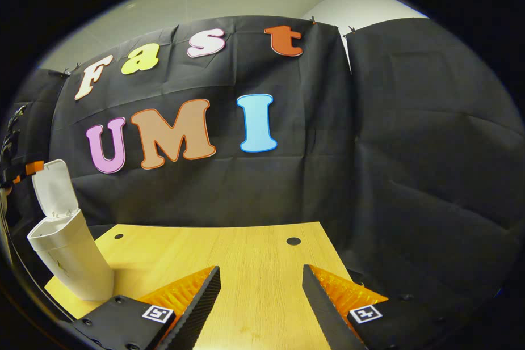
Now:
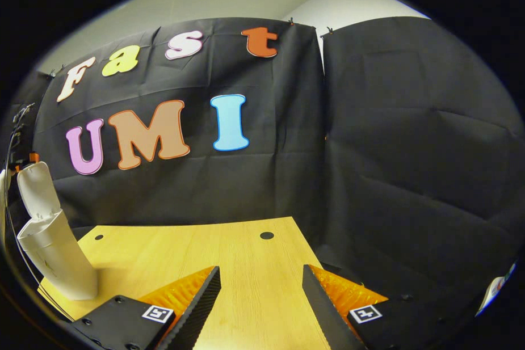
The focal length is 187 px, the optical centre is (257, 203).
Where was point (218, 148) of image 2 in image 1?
[245, 149]
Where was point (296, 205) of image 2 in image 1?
[324, 210]
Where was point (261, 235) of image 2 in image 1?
[287, 240]
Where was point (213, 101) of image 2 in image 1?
[240, 100]
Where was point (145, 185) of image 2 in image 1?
[168, 185]
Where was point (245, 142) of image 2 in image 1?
[273, 143]
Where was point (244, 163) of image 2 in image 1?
[272, 165]
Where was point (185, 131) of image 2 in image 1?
[210, 131]
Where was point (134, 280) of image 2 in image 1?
[153, 281]
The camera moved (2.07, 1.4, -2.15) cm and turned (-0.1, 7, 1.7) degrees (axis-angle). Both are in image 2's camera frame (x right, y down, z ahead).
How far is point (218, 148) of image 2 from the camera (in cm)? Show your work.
In image 1: (245, 149)
Lens distortion: too large to triangulate
Depth: about 81.6 cm
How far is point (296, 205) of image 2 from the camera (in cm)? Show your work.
In image 1: (324, 210)
Lens distortion: small
Without the rotation = (324, 210) rotated by (0.1, -7, -1.7) degrees = (299, 208)
Shift in x = 299 - 296 = 3 px, too small to triangulate
Depth: about 102.2 cm
